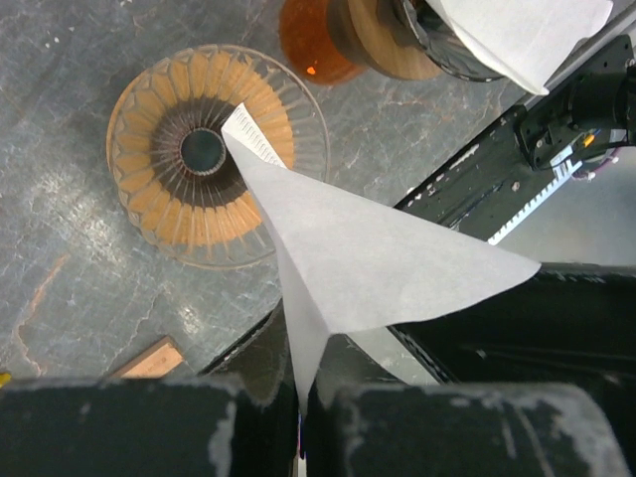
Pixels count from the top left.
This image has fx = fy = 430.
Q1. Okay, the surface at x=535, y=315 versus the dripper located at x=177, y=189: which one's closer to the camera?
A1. The surface at x=535, y=315

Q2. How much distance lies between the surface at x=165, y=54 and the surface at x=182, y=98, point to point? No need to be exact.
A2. 0.15 m

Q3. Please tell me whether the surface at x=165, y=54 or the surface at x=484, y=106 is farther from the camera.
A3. The surface at x=484, y=106

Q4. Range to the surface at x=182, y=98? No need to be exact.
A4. 0.22 m

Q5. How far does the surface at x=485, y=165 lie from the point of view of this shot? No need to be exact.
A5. 0.50 m

